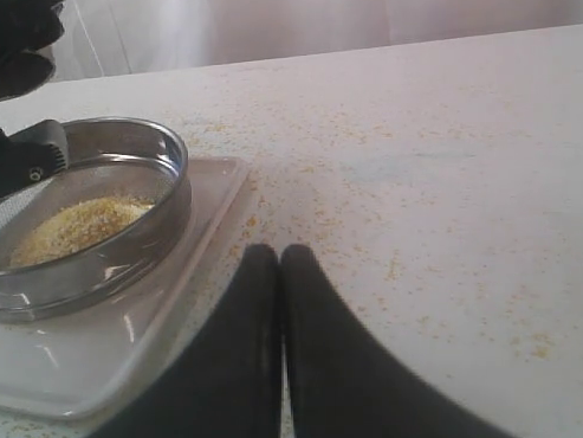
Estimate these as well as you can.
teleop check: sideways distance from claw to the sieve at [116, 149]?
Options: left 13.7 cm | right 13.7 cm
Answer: left 13.7 cm
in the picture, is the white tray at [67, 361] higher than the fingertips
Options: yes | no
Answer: no
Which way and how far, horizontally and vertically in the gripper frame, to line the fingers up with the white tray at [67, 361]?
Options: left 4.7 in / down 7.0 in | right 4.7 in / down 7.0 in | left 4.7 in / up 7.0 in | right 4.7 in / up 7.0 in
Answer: left 4.7 in / down 7.0 in
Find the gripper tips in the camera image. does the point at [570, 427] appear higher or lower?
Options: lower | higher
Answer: lower
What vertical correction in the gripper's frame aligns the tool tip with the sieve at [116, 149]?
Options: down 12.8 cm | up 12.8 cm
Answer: down 12.8 cm
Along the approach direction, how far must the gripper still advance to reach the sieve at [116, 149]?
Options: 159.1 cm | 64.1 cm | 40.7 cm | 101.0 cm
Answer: 40.7 cm
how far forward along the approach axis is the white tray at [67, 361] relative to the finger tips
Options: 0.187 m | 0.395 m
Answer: 0.187 m
